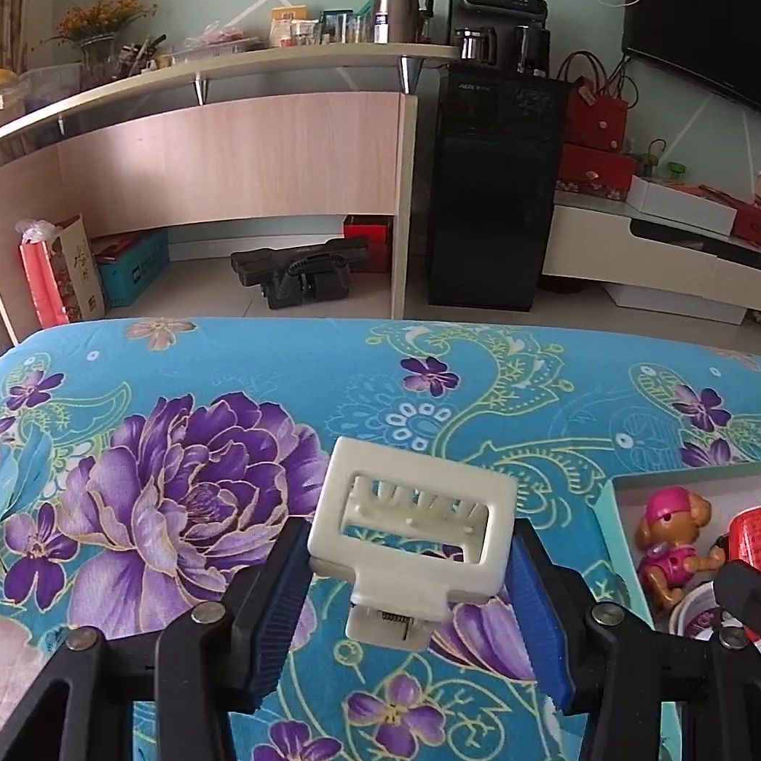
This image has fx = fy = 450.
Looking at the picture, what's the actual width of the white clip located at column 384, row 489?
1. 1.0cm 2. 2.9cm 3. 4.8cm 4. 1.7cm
3
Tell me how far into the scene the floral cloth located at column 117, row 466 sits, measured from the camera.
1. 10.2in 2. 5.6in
1
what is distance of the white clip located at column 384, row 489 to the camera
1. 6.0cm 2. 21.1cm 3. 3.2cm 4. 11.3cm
4
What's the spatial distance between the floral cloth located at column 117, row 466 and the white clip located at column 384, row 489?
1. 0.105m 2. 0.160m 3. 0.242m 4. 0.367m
3
